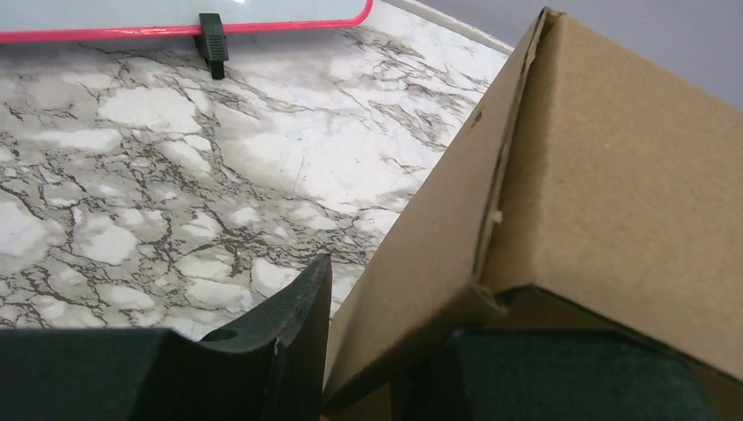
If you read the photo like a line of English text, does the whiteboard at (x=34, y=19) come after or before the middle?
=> Before
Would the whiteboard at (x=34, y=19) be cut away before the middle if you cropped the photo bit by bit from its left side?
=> Yes
